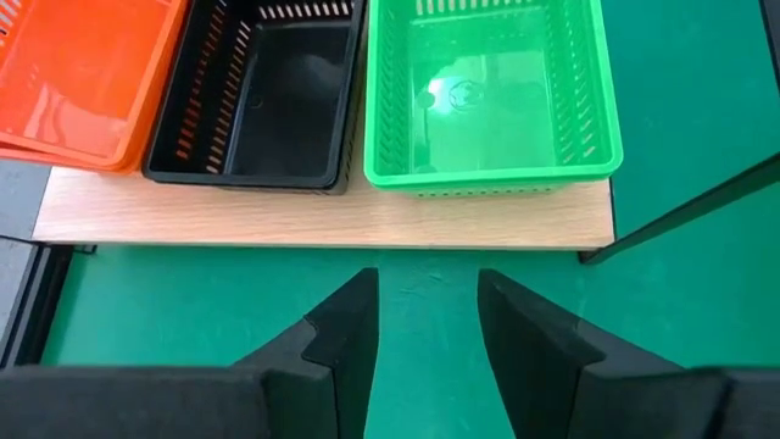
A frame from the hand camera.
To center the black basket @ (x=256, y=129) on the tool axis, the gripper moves 107 mm to the left and 23 mm up.
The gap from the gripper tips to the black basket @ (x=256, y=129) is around 217 mm.
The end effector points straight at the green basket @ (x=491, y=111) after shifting 50 mm to the right and 37 mm up.
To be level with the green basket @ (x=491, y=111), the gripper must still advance 156 mm.
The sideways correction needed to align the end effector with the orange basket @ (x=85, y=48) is 237 mm to the left.
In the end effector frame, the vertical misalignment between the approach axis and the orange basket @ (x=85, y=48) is 79 mm up.
